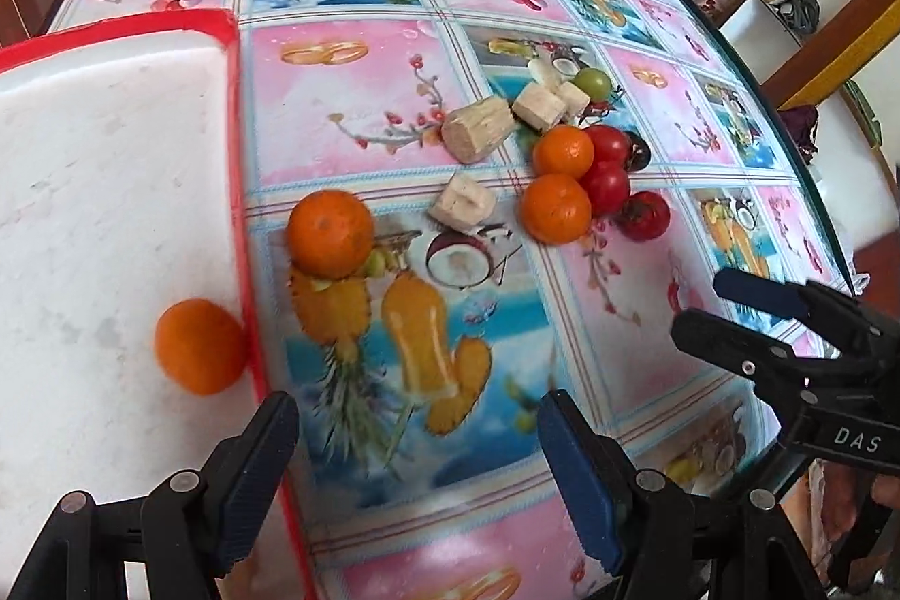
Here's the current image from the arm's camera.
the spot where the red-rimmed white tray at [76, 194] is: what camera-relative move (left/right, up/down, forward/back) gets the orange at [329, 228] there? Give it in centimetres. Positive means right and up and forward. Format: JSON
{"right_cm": -13, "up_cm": 2, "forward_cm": -1}
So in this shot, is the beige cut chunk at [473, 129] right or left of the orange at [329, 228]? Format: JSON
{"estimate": "right"}
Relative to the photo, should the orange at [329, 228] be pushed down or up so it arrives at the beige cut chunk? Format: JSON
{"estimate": "up"}
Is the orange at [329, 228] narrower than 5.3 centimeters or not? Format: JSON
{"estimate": true}
